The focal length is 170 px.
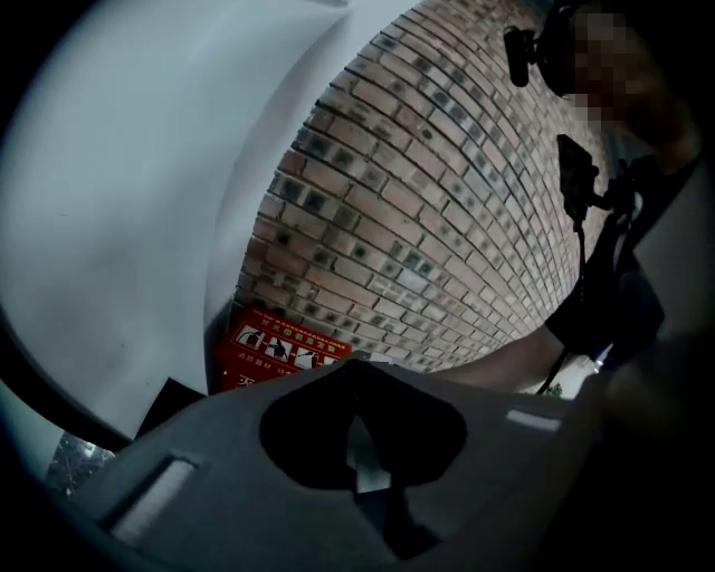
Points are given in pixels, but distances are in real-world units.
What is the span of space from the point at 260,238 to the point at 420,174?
450 mm

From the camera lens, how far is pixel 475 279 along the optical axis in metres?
0.555

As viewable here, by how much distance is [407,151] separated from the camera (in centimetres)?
34.8

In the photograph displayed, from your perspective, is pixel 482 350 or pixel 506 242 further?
pixel 482 350

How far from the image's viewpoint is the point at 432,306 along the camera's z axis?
586 millimetres

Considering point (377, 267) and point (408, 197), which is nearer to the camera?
point (408, 197)

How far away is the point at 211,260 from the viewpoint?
0.255 metres

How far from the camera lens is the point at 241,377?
35.4cm

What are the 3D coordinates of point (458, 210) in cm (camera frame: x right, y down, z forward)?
(29.7, -20.7, 43.0)

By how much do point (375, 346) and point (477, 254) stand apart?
0.513 meters

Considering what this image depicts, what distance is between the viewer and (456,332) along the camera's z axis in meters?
0.681

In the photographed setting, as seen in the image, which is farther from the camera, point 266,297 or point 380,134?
point 266,297

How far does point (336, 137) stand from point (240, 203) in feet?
0.851

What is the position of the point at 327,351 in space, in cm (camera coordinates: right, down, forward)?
(-9.0, 21.7, 49.4)

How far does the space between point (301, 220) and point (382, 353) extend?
1.940 ft

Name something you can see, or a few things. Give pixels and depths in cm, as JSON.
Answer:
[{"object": "box", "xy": [279, 348], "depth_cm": 41.3}]

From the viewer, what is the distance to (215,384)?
16.54 inches

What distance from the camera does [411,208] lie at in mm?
417
